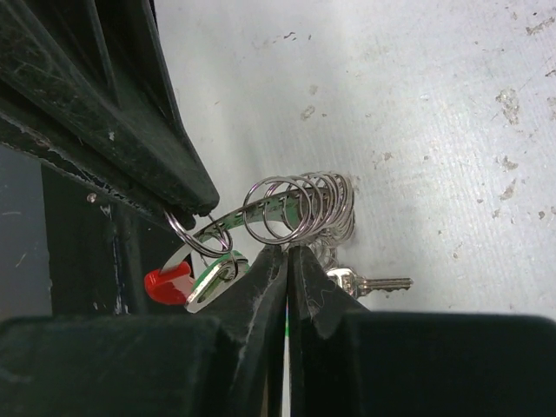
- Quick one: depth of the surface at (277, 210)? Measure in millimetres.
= 149
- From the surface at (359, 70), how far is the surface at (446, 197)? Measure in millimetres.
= 101
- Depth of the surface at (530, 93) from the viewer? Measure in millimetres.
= 209
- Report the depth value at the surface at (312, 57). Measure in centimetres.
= 26.3
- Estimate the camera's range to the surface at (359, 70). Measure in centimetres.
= 24.9
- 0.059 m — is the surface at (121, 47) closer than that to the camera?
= no
